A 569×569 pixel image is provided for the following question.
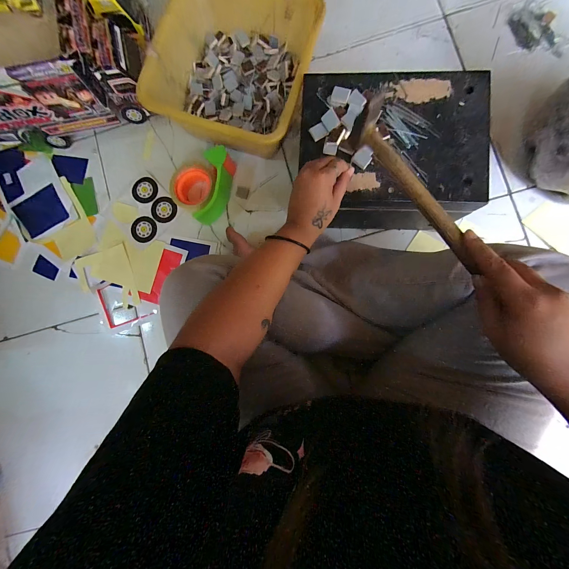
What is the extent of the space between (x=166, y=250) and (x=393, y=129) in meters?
0.479

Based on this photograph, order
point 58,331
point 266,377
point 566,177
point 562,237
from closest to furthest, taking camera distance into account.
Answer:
point 266,377
point 566,177
point 562,237
point 58,331

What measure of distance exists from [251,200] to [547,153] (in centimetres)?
53.0

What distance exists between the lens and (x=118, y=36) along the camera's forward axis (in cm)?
43.9

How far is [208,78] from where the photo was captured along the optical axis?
0.490 metres

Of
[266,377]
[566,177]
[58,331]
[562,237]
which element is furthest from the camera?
[58,331]

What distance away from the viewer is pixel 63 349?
1.769ft

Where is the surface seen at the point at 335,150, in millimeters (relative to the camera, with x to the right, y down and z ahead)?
(77, -203, 367)

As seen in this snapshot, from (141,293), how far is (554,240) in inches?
32.44

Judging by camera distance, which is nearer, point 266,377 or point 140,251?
point 266,377

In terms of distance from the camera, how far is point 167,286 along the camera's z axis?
334mm

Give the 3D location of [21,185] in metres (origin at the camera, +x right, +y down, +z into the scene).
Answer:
(-0.600, -0.226, 0.555)

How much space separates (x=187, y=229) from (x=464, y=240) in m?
0.490

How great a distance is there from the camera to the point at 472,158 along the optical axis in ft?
1.160

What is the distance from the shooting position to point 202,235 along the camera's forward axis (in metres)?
0.525

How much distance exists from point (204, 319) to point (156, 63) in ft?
1.532

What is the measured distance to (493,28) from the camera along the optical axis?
19.65 inches

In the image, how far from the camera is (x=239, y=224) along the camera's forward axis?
520 mm

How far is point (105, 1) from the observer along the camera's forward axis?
43.2 centimetres

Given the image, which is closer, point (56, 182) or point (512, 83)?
point (512, 83)

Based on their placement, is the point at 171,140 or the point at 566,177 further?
the point at 171,140

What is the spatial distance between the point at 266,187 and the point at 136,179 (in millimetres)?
292

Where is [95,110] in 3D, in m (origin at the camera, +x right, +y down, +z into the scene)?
(-0.365, -0.338, 0.470)
